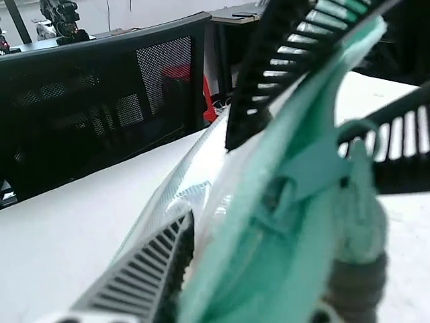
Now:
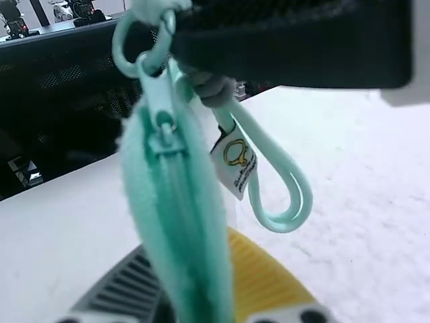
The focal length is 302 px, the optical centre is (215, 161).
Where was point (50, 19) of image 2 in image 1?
[33, 37]
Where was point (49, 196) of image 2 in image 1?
[24, 216]
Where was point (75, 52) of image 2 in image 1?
[59, 70]
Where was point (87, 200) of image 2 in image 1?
[65, 221]
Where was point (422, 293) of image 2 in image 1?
out of view
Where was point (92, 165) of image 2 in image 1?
[71, 184]
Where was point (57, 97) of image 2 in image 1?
[37, 115]
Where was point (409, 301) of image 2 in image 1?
out of view
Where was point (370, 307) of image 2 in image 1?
out of view
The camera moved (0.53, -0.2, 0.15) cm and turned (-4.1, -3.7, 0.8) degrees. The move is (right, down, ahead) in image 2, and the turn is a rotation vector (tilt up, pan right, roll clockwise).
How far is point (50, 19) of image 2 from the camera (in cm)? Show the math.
Same point in image 1: (33, 37)
Lens distortion: small
Corrected for the turn = (33, 37) rotated by (4.1, 3.7, -0.8) degrees = (52, 18)
Parallax in x = 52 - 50 = 2 px, too small to triangulate
Depth by eye ≈ 134.8 cm
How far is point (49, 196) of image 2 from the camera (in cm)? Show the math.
Same point in image 1: (24, 216)
Lens distortion: small
Corrected for the turn = (24, 216) rotated by (4.1, 3.7, -0.8) degrees = (53, 195)
Parallax in x = 53 - 49 = 4 px, too small to triangulate
Depth by eye ≈ 44.6 cm
